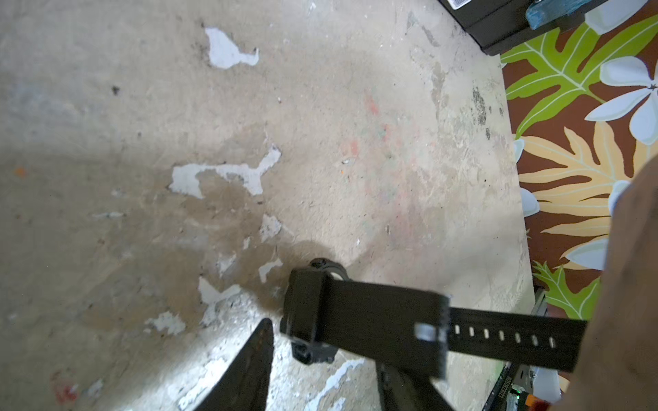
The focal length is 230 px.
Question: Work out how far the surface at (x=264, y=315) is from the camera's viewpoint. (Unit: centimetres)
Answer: 13.4 centimetres

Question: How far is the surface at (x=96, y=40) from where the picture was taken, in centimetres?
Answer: 9.9 centimetres

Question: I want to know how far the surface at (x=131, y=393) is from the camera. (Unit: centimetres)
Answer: 9.7 centimetres

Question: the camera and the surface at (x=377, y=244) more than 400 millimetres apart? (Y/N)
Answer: N

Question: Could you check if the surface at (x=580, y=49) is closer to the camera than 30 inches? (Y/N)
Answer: Y

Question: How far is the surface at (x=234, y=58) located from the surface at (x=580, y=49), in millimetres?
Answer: 631 millimetres

